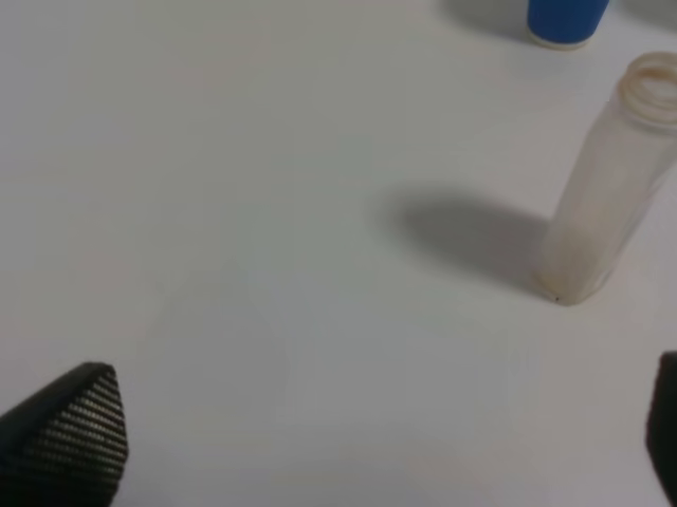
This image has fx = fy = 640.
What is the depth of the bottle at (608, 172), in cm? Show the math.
Physical size ~ 4.1 cm
Edges: (579, 155), (654, 199)
Apparent size = sqrt((654 - 579)**2 + (199 - 155)**2) = 87 px
Distance = focal length * physical size / apparent size = 640 * 4.1 / 87 = 30.2 cm
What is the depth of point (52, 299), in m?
0.39
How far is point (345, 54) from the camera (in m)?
0.54
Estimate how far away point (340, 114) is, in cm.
49.3
